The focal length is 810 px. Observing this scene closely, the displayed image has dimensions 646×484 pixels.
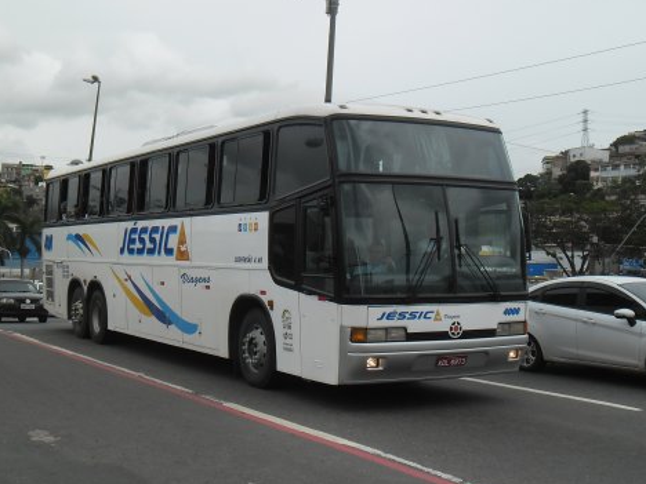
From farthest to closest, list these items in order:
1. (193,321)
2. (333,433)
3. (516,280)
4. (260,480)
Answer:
(193,321)
(516,280)
(333,433)
(260,480)

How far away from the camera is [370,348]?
27.4ft

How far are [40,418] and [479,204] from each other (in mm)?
5283

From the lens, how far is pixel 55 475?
20.3 ft

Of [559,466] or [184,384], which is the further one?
[184,384]

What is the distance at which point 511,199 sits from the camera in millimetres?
9559

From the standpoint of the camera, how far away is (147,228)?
13.2 m

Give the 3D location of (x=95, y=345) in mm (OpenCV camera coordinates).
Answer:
(-4352, 1984, 15435)

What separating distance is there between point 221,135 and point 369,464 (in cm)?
588

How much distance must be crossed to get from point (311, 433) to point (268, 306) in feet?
7.77

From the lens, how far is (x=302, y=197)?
29.8 feet

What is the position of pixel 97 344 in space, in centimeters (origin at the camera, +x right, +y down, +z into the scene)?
(-438, 198, 1562)

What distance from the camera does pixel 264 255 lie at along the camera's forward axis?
986cm

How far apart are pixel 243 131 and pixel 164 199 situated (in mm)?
2659

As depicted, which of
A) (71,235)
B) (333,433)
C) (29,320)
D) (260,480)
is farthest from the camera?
(29,320)

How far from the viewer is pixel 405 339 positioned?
337 inches

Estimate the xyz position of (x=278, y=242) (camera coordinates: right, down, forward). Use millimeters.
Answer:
(-532, 0, 9576)

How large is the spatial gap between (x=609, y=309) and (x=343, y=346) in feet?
16.8

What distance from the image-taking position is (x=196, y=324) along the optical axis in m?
11.6

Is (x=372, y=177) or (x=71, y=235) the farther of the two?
(x=71, y=235)

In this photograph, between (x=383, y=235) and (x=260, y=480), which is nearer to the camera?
(x=260, y=480)

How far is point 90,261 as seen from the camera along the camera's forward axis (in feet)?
51.4

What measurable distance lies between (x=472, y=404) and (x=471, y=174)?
105 inches
